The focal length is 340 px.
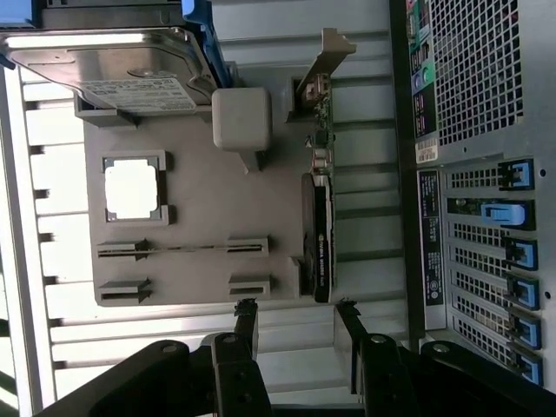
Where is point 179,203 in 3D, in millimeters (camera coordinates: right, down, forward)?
(-87, -8, 305)

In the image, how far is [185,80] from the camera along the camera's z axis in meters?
0.210

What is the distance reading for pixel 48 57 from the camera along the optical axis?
0.557 feet

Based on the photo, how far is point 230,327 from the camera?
0.317m

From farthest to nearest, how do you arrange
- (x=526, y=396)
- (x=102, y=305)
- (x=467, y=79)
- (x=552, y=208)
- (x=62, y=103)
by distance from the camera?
(x=62, y=103) → (x=102, y=305) → (x=467, y=79) → (x=552, y=208) → (x=526, y=396)

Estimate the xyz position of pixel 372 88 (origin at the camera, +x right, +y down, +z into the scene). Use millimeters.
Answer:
(86, -113, 309)

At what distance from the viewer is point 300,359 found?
1.049 ft

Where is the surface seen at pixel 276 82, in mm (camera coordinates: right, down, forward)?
(0, -115, 303)

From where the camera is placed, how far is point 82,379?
1.048 ft

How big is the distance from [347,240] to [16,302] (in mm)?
312

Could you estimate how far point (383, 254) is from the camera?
12.44 inches

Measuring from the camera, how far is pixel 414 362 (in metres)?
0.102

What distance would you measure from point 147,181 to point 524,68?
0.872ft

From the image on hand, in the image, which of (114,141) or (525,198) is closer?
(525,198)

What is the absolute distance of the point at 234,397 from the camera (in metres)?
0.077

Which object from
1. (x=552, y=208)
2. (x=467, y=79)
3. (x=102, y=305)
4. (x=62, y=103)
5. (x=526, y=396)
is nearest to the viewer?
(x=526, y=396)

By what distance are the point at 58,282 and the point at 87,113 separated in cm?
16.1

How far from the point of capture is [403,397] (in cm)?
7.6

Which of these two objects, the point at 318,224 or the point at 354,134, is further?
the point at 354,134

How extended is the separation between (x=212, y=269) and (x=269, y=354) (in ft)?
0.319

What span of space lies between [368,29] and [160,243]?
0.269 m

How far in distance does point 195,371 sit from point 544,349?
17.4 cm

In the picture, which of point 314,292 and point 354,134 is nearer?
point 314,292
